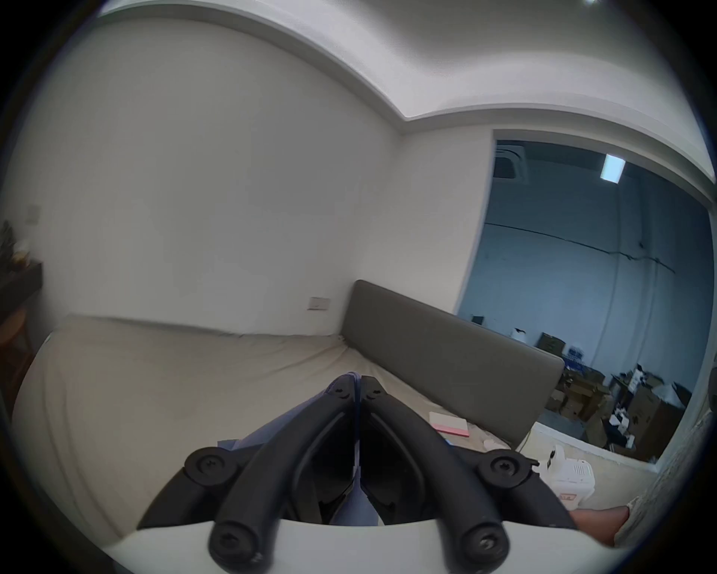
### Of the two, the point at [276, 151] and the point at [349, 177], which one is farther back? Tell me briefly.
The point at [349, 177], by depth.

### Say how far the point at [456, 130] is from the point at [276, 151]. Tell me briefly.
1.29 m

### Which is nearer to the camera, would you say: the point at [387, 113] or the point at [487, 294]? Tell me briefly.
The point at [387, 113], I think.

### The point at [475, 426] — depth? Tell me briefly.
That's 0.83 m.

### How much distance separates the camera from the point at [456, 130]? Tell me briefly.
Depth: 1.21 m.

